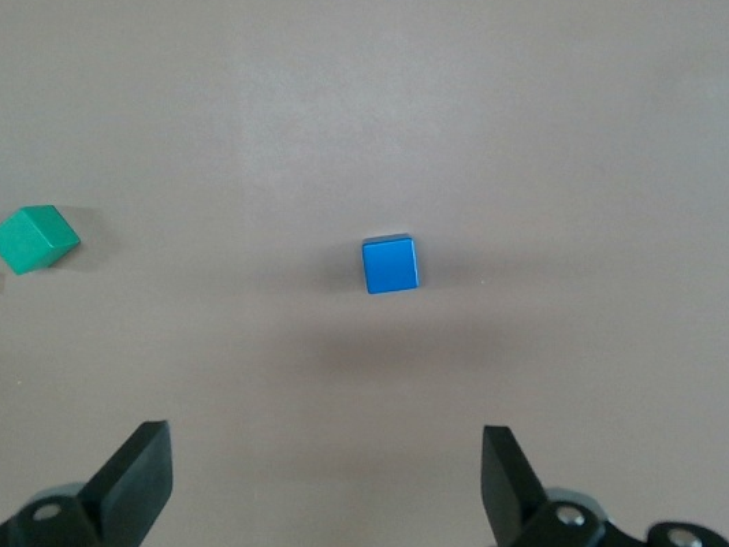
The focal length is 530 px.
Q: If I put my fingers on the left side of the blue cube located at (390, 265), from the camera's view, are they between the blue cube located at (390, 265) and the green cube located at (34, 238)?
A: yes
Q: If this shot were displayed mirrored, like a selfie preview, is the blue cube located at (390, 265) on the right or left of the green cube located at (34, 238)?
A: left
